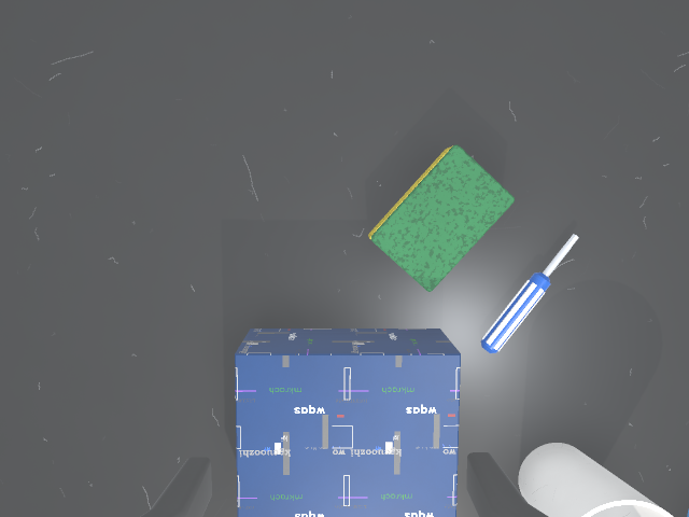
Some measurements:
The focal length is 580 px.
Question: Which is closer to the camera if you compare the spot at (501, 407) and the box near (347, 422)?
Answer: That would be the box near (347, 422).

Question: please estimate depth for the sponge near (441, 217)
I need it in cm.
Answer: Its depth is about 40.0 cm.

Question: What is the depth value of the screwdriver near (522, 304)? I need it in cm.
Answer: 42.7 cm from the camera.

Question: In this picture, how far from the camera is the spot at (545, 231)? I need it in cm.
Answer: The spot at (545, 231) sits about 43.6 cm away.

